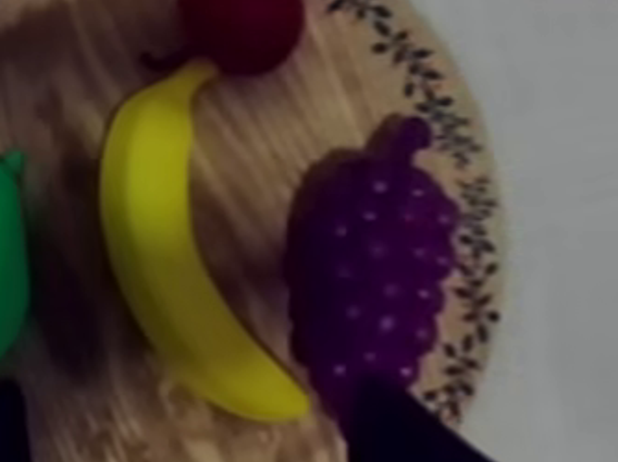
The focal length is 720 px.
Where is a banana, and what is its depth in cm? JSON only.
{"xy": [217, 359], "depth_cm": 25.5}
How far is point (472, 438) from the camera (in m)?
0.330
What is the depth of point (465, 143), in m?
0.308
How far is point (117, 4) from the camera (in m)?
0.271
